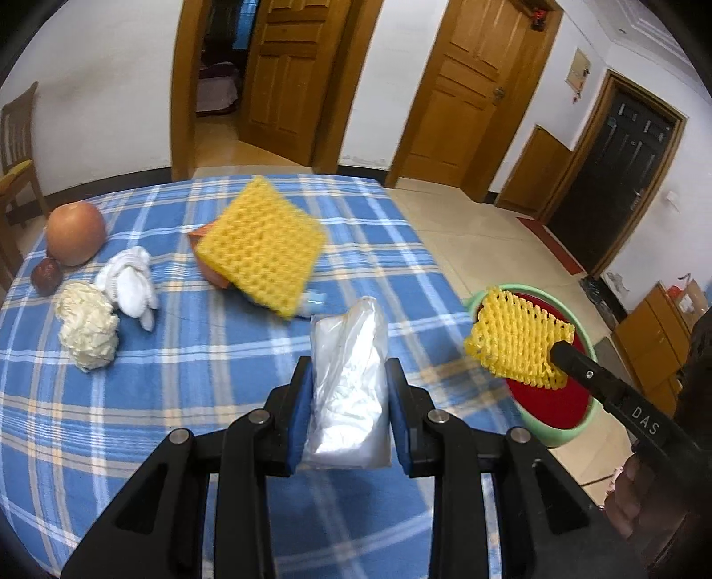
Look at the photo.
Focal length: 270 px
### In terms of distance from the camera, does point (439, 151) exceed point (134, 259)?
yes

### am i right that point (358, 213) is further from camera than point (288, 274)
yes

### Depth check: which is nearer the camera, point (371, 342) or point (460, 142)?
point (371, 342)

